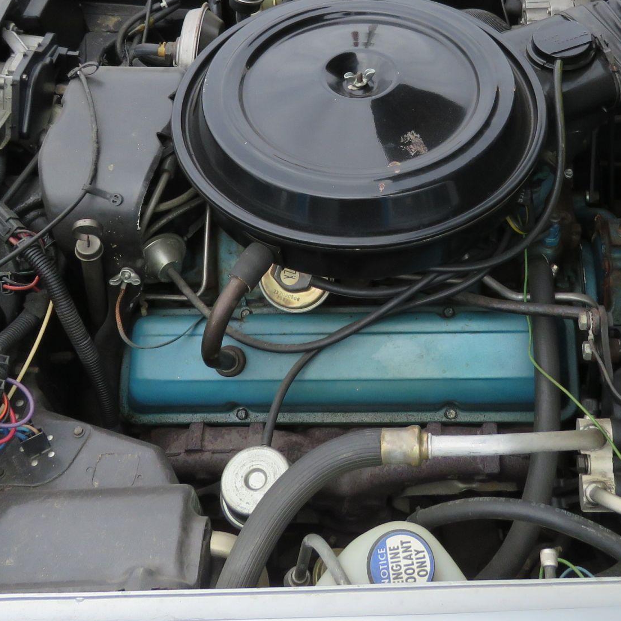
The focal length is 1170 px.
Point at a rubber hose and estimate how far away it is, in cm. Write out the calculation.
Position in the image: (540, 421)
Opposite edges: (514, 576), (548, 264)
Size in the image = sqrt((548 - 514)^2 + (576 - 264)^2) = 314 px
True size: about 32.7 cm
Distance = focal length * true size / size in the image = 1170 * 32.7 / 314 = 121.8 cm
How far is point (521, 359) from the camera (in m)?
1.28
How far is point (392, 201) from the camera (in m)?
1.17
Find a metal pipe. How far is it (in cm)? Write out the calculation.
Position in the image: (512, 444)
Opposite edges: (424, 448), (603, 438)
Size in the image = sqrt((603 - 424)^2 + (448 - 438)^2) = 179 px
True size: about 17.5 cm
Distance = focal length * true size / size in the image = 1170 * 17.5 / 179 = 114.4 cm
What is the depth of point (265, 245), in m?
1.20
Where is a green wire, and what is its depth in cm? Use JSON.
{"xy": [612, 442], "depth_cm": 116.3}
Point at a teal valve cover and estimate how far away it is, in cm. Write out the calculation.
Position in the image: (339, 372)
Opposite edges: (125, 375), (530, 367)
Size in the image = sqrt((530 - 125)^2 + (375 - 367)^2) = 405 px
True size: about 45.1 cm
Distance = focal length * true size / size in the image = 1170 * 45.1 / 405 = 130.3 cm
